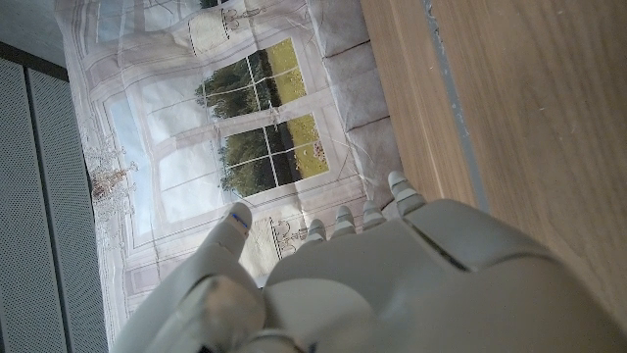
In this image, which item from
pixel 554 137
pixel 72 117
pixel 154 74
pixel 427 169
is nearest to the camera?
pixel 554 137

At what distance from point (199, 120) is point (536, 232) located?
1.997 feet

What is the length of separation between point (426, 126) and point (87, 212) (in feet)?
4.787

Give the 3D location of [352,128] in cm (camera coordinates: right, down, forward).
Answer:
(10.3, -11.7, 51.7)

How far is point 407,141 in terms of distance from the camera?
0.437 metres

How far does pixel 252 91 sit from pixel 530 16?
1.709 ft

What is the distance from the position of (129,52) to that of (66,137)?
88.6 centimetres

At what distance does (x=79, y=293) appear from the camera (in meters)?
0.984

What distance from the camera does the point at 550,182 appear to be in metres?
0.158

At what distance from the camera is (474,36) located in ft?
0.641

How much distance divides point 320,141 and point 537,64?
1.301 ft

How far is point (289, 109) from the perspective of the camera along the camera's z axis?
54.6 cm

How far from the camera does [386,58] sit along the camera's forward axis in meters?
0.444

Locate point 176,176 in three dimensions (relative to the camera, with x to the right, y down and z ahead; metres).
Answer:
(-0.318, -0.014, 0.525)

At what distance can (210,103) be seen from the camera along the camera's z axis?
0.552 metres

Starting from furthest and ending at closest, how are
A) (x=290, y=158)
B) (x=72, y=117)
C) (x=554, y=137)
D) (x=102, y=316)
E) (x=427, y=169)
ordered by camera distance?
(x=72, y=117)
(x=102, y=316)
(x=290, y=158)
(x=427, y=169)
(x=554, y=137)

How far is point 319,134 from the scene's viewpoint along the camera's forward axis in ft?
1.726

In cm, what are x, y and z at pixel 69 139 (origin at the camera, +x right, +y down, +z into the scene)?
(-121.2, -19.8, 110.3)

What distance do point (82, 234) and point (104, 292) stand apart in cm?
69.2

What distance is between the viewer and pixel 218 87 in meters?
0.567

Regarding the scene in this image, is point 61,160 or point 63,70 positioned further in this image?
point 63,70

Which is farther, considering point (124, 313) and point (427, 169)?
point (124, 313)

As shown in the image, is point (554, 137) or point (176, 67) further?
point (176, 67)
